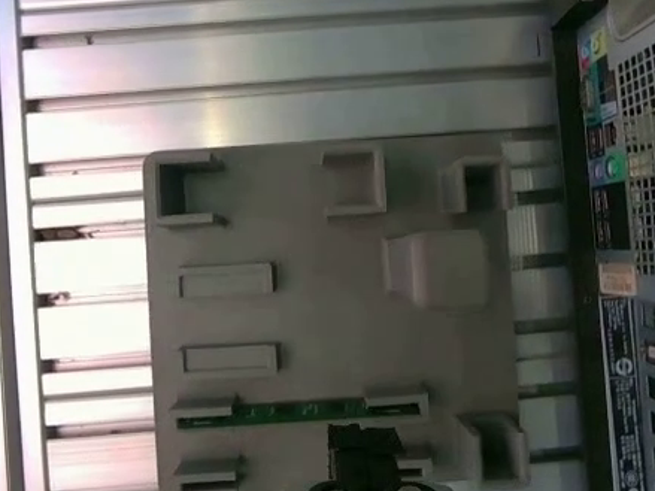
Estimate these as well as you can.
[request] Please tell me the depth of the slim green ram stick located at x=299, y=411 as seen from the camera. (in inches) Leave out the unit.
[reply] 13.7
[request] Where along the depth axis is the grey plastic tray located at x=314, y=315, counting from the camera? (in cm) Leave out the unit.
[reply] 35.3
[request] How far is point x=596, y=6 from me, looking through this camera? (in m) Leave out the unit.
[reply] 0.315
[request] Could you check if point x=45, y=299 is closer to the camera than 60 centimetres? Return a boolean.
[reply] True
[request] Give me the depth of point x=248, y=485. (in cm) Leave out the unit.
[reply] 35.2
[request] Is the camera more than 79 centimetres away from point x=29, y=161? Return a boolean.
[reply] False
